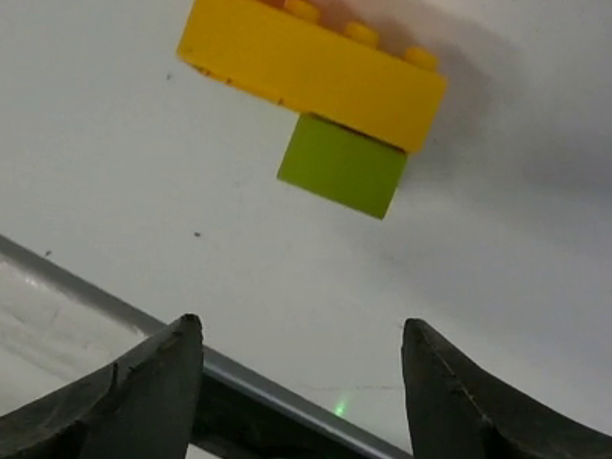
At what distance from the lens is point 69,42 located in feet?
0.647

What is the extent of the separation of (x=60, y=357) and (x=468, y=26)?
29.6 cm

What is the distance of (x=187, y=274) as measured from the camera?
268 millimetres

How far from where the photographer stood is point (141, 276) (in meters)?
0.278

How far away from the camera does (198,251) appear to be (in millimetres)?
254

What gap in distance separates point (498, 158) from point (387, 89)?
5.6 cm

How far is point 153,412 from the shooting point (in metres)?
0.108

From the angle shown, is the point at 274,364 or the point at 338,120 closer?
the point at 338,120

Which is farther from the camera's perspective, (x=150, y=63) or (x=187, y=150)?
(x=187, y=150)

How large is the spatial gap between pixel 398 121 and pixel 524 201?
67 mm

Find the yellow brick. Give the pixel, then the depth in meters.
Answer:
[312, 63], 0.147 meters

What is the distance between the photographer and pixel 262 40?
0.481 feet

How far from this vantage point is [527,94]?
167mm

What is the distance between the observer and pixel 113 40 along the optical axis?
19.2 centimetres

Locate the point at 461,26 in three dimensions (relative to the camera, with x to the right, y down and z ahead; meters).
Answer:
(0.041, -0.053, 0.159)

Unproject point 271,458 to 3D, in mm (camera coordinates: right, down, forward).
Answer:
(-20, 129, 334)

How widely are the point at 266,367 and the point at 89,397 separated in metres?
0.218

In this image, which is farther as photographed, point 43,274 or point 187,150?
point 43,274
